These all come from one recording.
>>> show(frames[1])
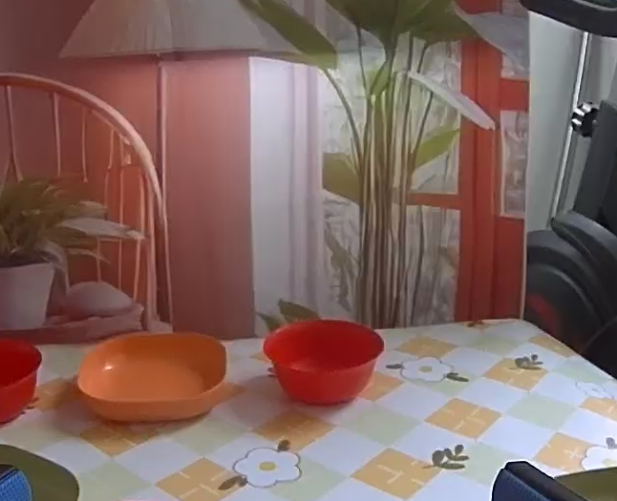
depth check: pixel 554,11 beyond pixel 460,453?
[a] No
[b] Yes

[b]

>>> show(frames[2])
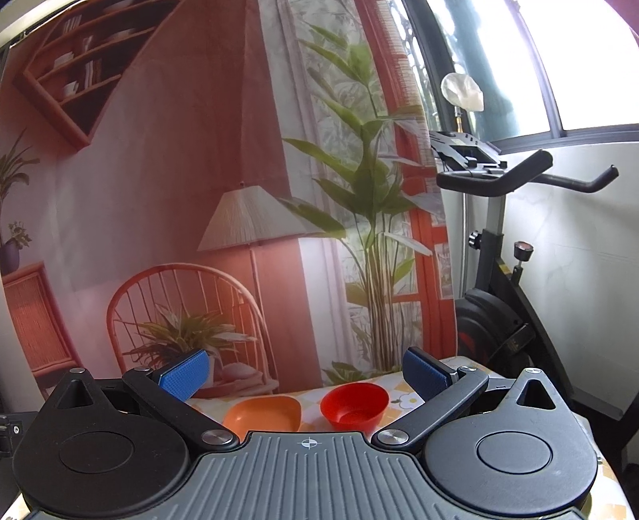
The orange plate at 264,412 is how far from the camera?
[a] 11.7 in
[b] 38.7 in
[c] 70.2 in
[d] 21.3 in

[d]

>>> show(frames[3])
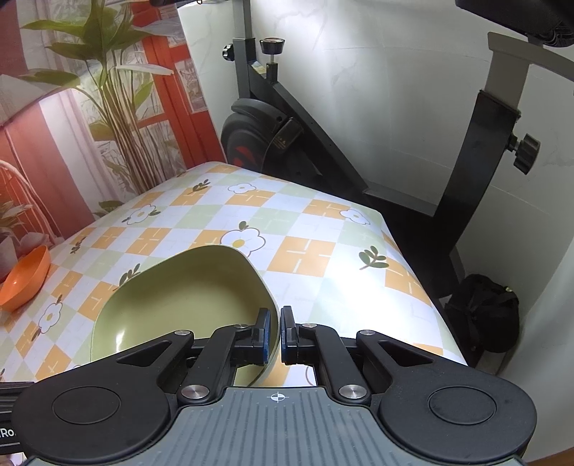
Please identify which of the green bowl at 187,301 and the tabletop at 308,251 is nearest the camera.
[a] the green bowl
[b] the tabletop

[a]

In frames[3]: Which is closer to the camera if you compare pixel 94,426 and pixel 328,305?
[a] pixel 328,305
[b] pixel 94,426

[b]

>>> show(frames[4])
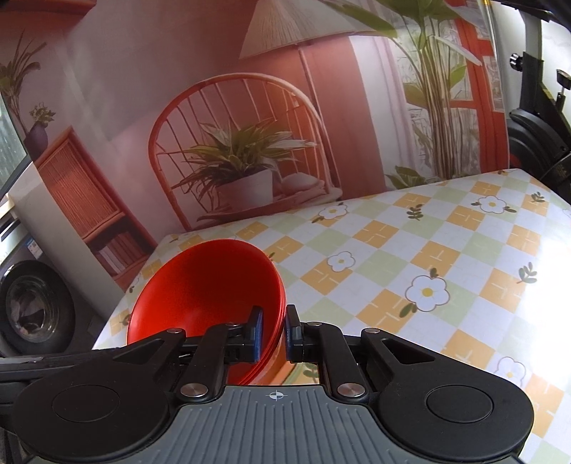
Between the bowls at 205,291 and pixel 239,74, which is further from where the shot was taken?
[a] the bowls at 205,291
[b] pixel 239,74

[b]

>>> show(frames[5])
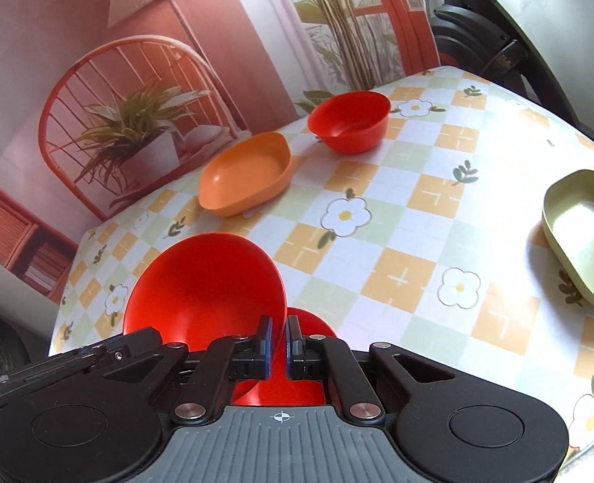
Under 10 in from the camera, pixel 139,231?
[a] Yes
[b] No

[b]

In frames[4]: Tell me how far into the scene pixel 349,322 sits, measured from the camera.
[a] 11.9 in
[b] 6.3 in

[a]

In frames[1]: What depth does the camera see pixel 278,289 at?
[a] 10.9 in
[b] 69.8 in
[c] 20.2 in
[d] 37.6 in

[d]

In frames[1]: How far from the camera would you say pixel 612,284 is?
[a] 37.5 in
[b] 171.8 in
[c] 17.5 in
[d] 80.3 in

[a]

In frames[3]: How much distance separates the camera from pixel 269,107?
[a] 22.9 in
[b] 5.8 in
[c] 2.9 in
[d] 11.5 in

[a]

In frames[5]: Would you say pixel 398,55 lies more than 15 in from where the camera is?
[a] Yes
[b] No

[a]

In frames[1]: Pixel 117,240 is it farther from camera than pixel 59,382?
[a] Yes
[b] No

[a]

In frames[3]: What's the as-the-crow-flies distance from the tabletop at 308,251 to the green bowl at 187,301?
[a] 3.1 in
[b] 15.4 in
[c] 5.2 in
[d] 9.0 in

[c]

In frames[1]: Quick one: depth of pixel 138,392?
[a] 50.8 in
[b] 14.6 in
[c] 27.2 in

[c]

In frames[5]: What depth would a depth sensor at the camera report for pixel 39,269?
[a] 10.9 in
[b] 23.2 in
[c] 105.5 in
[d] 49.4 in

[b]

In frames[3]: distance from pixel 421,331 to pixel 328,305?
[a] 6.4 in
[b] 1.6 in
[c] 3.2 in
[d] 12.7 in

[c]

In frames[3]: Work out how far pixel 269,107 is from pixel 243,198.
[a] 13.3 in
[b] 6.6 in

[a]

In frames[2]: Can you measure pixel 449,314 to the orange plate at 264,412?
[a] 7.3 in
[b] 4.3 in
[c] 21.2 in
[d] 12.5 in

[c]

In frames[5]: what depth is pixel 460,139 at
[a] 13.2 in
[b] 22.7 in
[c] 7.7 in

[a]

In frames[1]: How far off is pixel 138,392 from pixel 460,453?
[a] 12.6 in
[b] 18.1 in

[a]

